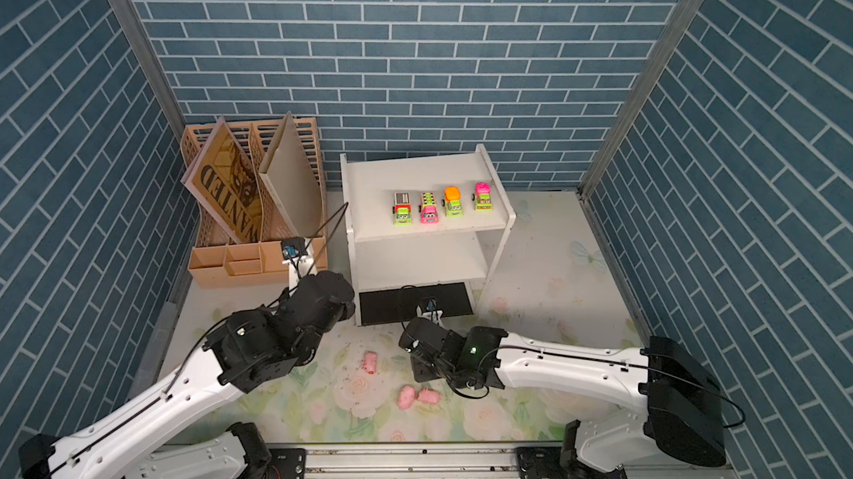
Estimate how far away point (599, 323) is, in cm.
95.5
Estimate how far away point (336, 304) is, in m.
0.49
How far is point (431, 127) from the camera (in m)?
1.09
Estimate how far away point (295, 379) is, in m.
0.86
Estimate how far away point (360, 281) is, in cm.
81.4
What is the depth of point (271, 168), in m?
0.85
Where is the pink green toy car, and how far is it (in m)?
(481, 195), 0.707 m
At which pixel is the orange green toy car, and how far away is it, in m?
(451, 202), 0.697 m
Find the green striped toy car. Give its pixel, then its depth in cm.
(429, 214), 68.4 cm
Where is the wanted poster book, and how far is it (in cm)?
(223, 174), 94.5 cm
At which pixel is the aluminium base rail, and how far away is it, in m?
(290, 471), 0.746 m
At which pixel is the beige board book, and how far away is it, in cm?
(287, 169), 97.8 cm
